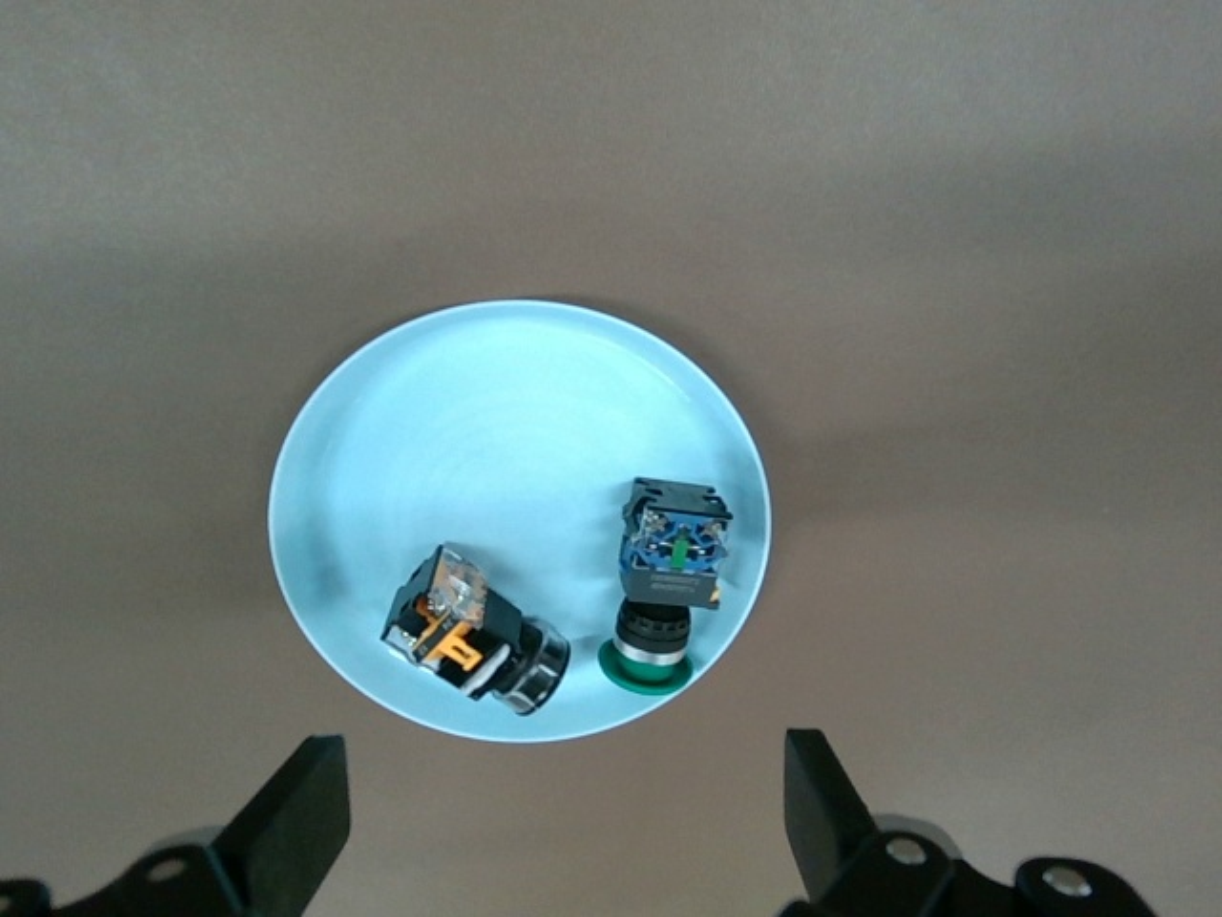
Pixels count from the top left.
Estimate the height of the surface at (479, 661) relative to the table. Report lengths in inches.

1.5

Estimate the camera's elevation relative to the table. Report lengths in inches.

10.4

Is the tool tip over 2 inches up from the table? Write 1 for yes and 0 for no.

1

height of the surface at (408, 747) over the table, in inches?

0.0

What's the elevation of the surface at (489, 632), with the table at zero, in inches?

1.4

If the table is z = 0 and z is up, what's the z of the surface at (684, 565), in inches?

1.2

